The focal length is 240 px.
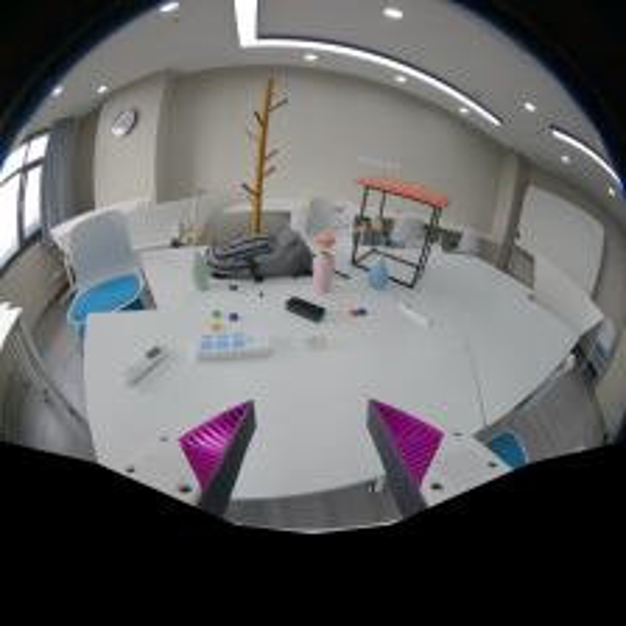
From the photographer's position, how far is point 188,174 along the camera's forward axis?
7.568 feet

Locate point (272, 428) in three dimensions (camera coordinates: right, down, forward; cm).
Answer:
(-8.8, 25.0, 47.8)

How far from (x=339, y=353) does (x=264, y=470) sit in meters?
0.400

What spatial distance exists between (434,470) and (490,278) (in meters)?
1.981

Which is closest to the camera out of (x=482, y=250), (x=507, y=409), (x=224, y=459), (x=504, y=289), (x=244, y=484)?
(x=224, y=459)

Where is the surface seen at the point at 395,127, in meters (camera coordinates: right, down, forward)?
(1.098, -2.472, 2.414)

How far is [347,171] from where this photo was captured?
273.1 centimetres

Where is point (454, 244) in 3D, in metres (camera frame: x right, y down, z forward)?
(2.440, -1.171, 3.620)

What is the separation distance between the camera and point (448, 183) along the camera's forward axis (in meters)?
3.009

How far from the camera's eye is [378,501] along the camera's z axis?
3.323 feet

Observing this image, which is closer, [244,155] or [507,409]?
[507,409]

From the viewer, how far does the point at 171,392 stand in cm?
50.3

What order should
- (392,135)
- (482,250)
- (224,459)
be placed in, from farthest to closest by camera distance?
1. (482,250)
2. (392,135)
3. (224,459)

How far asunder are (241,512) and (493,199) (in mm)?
5484

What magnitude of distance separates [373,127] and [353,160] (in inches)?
22.88

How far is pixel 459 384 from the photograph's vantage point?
0.627 m

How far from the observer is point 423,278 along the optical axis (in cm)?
126.5

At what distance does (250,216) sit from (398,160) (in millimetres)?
2134

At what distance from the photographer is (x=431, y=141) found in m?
2.570

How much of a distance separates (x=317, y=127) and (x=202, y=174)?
1.489 metres

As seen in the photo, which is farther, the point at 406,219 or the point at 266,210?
the point at 406,219

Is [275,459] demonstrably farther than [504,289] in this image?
No

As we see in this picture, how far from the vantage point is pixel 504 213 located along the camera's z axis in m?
3.289
